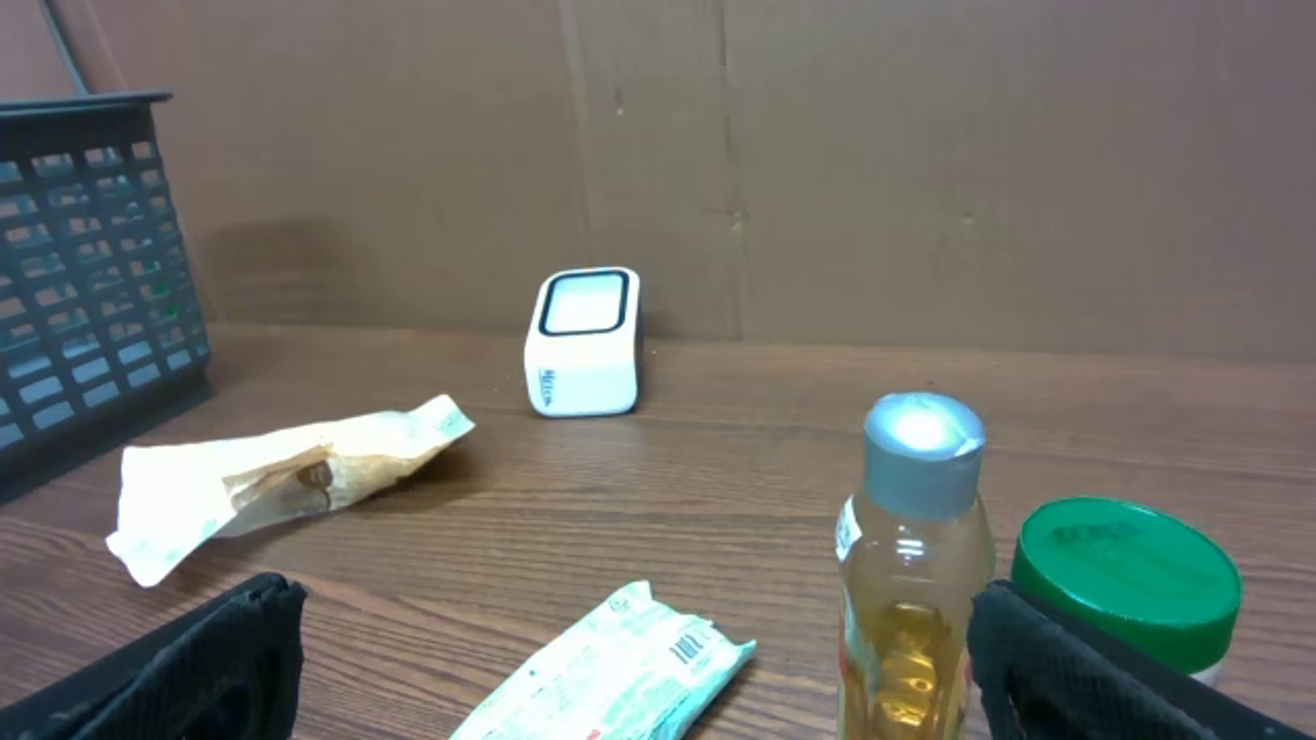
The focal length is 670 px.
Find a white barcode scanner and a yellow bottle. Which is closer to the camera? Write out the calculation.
White barcode scanner: pixel (582, 342), depth: about 52.7 cm
Yellow bottle: pixel (907, 576), depth: about 18.0 cm
Comparison: 18.0 < 52.7
Answer: yellow bottle
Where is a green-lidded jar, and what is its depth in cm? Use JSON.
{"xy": [1131, 586], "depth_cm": 22.0}
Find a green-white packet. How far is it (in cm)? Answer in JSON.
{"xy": [615, 673], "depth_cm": 28.3}
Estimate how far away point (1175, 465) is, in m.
0.40
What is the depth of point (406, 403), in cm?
60.2
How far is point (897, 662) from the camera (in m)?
0.19
